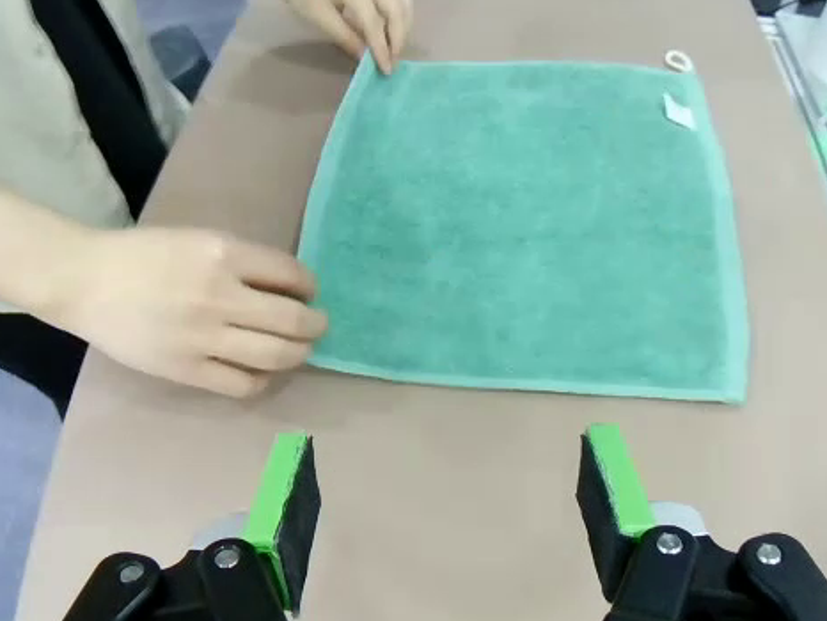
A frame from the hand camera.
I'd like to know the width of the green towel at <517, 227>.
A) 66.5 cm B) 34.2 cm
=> B)
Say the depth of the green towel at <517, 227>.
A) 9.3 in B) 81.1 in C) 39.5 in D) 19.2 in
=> D)
